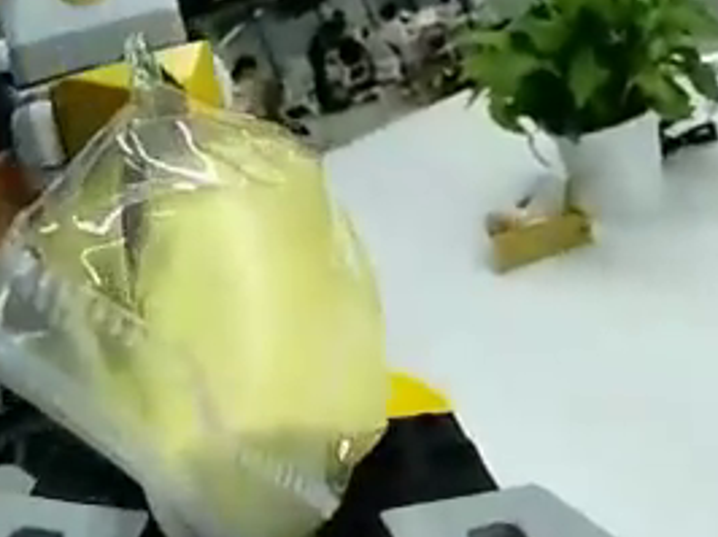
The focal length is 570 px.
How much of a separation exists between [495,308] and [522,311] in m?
0.04

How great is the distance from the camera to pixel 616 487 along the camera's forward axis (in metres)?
0.37

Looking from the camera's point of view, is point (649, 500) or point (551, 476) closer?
point (649, 500)

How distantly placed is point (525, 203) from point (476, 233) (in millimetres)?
152

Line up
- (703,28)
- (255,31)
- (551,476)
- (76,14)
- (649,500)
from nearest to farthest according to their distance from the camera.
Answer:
1. (76,14)
2. (649,500)
3. (551,476)
4. (703,28)
5. (255,31)

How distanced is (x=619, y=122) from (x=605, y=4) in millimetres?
145

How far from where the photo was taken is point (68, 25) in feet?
0.60

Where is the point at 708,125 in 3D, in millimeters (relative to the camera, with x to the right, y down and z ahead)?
(557, -177, 760)

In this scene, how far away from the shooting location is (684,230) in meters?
0.61

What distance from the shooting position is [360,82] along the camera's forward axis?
529.0cm

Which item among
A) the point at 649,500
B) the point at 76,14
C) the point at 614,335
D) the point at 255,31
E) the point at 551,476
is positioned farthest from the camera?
the point at 255,31

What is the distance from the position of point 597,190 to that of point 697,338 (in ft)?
0.94

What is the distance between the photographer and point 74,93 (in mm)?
124

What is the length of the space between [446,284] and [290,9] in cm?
494.4

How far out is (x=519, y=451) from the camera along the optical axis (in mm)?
442

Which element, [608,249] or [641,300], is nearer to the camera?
[641,300]

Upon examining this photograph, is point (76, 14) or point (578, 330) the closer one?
point (76, 14)

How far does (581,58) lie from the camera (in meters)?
0.60

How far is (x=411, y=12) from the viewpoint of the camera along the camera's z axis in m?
5.02

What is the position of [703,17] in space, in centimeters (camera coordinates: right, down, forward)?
(44.1, -26.6, 56.6)

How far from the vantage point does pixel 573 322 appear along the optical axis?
0.57 m

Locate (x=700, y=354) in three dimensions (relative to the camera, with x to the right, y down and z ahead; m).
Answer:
(0.298, 0.096, 0.436)

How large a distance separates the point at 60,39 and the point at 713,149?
2.818 ft
